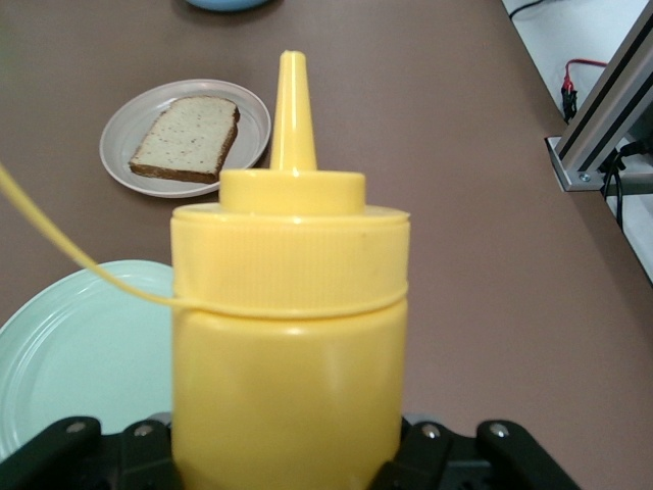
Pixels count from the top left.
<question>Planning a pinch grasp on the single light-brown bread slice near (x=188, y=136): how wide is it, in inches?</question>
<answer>approximately 4.3in</answer>
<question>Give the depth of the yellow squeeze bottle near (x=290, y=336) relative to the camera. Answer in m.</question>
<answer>approximately 0.080m</answer>
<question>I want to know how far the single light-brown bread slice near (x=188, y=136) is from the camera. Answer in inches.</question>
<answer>approximately 18.6in</answer>
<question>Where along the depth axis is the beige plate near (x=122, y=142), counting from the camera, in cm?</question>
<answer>approximately 46.8cm</answer>
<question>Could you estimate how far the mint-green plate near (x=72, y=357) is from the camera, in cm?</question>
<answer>approximately 33.5cm</answer>
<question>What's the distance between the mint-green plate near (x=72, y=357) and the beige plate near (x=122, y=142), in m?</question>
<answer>approximately 0.259m</answer>
